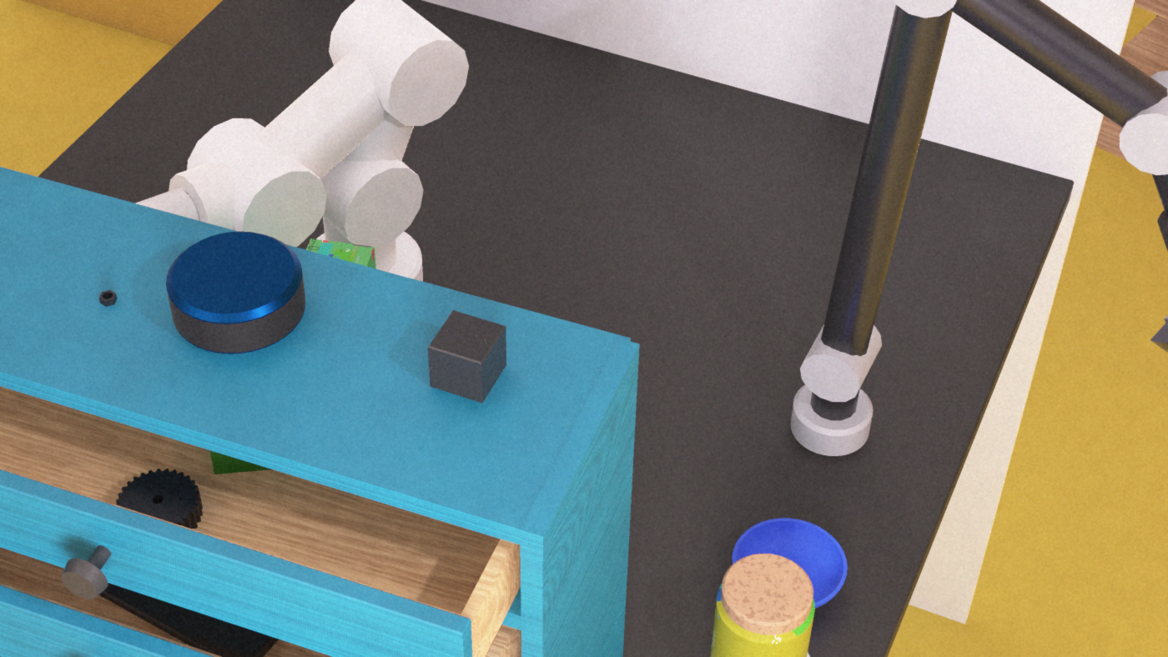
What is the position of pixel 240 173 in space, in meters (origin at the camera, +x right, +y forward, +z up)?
(-0.303, 1.613, 0.137)

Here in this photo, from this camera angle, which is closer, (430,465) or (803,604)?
(430,465)

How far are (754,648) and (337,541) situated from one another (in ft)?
1.310

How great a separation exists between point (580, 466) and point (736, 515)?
0.550m

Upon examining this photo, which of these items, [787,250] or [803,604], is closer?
[803,604]

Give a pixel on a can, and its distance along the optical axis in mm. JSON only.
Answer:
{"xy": [236, 292], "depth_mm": 1139}

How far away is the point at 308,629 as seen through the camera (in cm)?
107.2

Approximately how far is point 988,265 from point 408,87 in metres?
0.630

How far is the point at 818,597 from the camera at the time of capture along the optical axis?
5.068 ft

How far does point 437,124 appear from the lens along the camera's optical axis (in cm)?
201.1

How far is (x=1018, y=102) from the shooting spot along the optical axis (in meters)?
1.925

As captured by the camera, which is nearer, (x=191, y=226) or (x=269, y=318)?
(x=269, y=318)

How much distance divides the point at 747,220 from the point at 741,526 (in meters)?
0.413

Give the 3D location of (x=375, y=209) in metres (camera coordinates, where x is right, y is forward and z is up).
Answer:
(-0.195, 1.700, 0.111)

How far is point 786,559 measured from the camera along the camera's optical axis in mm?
1427

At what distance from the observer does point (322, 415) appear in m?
1.112

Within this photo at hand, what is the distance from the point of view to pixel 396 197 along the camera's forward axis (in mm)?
1709

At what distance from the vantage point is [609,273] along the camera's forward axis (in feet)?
6.042

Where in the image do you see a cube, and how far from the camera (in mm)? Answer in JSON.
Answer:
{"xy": [467, 356], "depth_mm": 1100}
